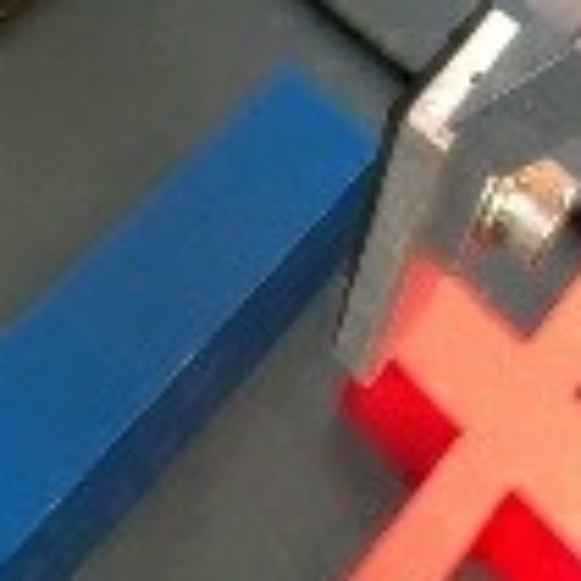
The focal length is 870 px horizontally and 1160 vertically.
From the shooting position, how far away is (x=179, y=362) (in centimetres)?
21.8

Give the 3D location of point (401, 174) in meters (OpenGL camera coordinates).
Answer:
(0.015, 0.012, -0.124)

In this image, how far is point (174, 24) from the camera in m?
0.332

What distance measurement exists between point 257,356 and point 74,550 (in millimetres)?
72

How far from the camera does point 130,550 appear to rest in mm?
231

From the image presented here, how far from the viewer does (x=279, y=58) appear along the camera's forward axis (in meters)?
0.333

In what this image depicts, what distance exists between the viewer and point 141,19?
12.99 inches

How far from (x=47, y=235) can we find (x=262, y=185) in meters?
0.075

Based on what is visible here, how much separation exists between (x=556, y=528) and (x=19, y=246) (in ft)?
0.545

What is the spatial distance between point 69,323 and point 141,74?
0.119 m

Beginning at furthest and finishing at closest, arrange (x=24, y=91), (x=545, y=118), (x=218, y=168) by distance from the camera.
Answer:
(x=24, y=91) → (x=218, y=168) → (x=545, y=118)

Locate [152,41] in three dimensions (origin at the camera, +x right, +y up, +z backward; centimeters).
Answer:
(-5.3, 7.1, -32.6)

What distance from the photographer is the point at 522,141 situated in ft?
0.378

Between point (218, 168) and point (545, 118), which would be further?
point (218, 168)

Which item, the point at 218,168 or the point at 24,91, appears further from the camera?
the point at 24,91

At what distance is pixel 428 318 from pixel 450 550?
0.052 meters

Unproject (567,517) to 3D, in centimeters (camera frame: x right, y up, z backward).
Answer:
(6.6, -4.2, -22.7)

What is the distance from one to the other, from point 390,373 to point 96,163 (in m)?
0.116

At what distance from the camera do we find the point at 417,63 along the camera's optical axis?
0.331 metres

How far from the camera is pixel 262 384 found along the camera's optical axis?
264mm

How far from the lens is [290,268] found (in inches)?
9.83

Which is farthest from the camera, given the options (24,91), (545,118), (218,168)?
(24,91)
